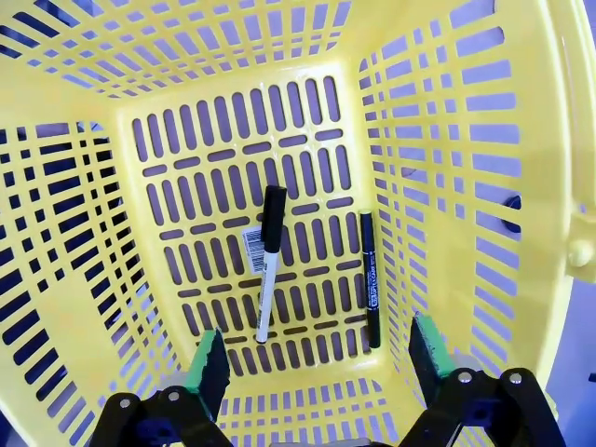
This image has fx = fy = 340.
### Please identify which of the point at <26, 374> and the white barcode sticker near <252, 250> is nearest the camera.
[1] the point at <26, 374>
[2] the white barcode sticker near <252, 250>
1

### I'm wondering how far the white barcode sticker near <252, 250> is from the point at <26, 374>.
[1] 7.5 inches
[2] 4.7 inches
1

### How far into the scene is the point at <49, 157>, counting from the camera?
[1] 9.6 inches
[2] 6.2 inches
2

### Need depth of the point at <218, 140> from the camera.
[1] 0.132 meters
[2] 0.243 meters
2

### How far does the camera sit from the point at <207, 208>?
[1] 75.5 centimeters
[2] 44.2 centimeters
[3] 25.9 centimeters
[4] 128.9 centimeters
3

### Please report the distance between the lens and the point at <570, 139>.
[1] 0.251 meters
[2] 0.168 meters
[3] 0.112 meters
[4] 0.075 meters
4

